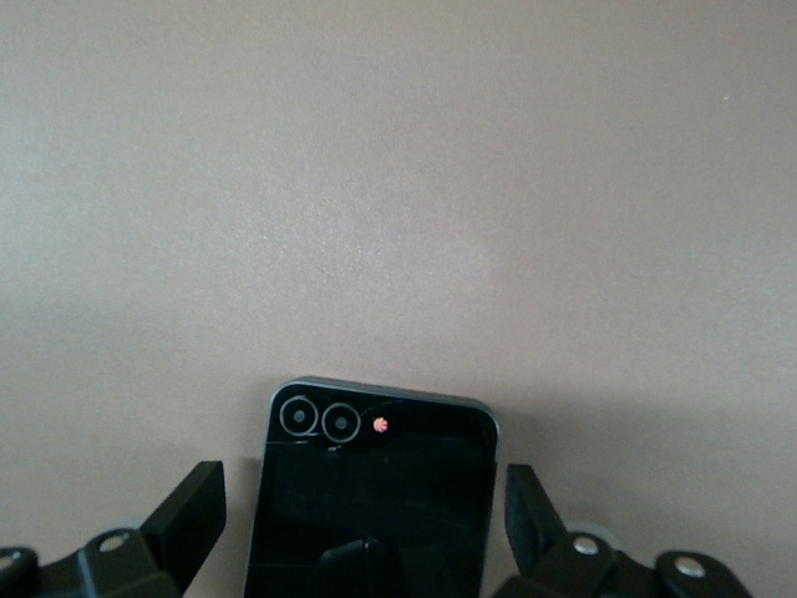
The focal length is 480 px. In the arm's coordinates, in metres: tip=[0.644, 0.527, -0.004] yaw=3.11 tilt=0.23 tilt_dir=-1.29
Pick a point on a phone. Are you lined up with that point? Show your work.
Phone: pixel (375, 498)
Where the gripper would land: (369, 476)
Offset right in the image ≈ 0.004 m
Offset up in the image ≈ -0.003 m
Image right, in the arm's axes = (cos(yaw), sin(yaw)) = (cos(3.11), sin(3.11)) = (-1.000, 0.032)
Image up, in the arm's axes = (-sin(yaw), cos(yaw)) = (-0.032, -1.000)
Move = offset right × image right + offset up × image up = 0.004 × (-1.000, 0.032) + (-0.003) × (-0.032, -1.000) = (-0.004, 0.003) m
Goal = tip + move = (0.644, 0.527) + (-0.004, 0.003) = (0.640, 0.530) m
Length of the move = √((-0.004)² + 0.003²) = 0.005 m
Lined up (within 0.02 m)? 0.005 < 0.02, so yes
